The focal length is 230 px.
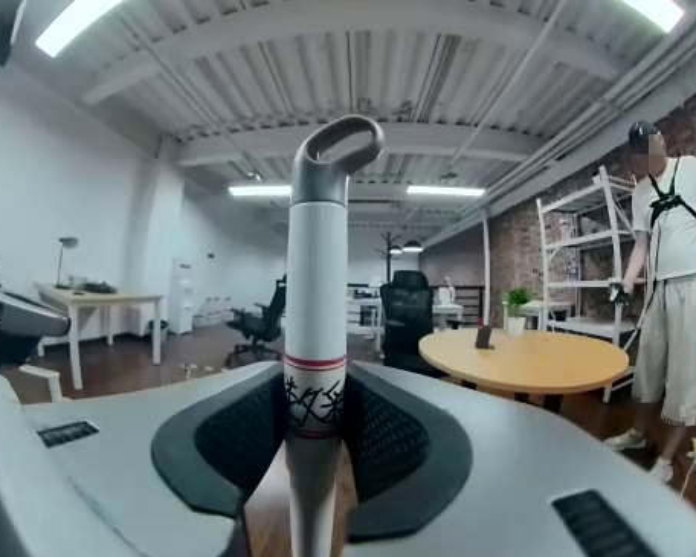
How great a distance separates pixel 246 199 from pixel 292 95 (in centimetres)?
435.6

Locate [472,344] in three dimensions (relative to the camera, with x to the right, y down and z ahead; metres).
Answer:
(0.801, 0.435, 1.432)

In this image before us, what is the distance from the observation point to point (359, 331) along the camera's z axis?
5659 millimetres

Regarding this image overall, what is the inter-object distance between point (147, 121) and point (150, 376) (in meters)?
4.046

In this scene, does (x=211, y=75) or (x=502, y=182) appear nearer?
(x=211, y=75)

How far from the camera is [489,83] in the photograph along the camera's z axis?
84.40 inches

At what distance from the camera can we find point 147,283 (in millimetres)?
3209

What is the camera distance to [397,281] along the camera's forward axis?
8.555 ft

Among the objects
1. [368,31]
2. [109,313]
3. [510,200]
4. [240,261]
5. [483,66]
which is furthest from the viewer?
[240,261]

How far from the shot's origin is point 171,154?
320.3 cm

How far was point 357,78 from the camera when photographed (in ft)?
7.323

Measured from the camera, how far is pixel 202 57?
1.597m

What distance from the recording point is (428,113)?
2.871 m

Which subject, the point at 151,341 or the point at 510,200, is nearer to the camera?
the point at 151,341

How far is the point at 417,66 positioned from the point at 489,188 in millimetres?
3249

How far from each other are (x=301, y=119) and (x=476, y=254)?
573.7 cm

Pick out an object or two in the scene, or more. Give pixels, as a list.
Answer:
- white broom handle (319, 266)

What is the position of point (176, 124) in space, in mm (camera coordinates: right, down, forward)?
(-2911, -2577, 2741)
